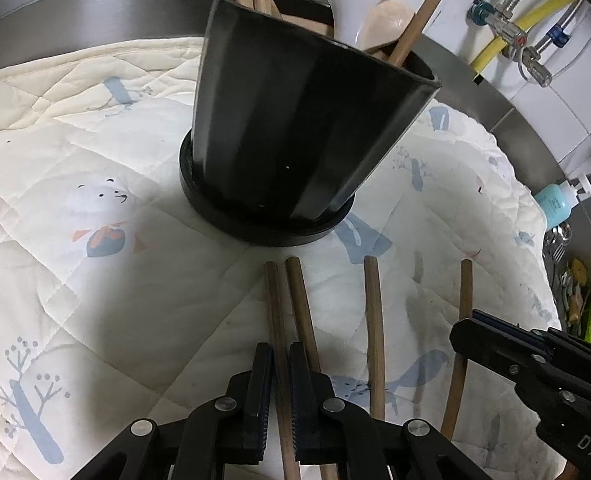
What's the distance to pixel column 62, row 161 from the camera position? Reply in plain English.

I'd estimate 129 millimeters.

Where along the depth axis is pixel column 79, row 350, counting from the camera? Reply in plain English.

Estimated at 90 millimeters.

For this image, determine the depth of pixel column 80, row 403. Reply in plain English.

Close to 78 millimeters.

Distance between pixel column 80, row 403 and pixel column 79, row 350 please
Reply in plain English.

Roughly 25 millimeters.

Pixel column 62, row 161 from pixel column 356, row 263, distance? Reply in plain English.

~206 millimeters

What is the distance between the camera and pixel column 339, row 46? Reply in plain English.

It's about 64 millimeters away.

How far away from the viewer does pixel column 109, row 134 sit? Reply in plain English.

Roughly 152 millimeters.

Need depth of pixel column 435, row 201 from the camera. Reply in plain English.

It's roughly 238 millimeters from the lens.

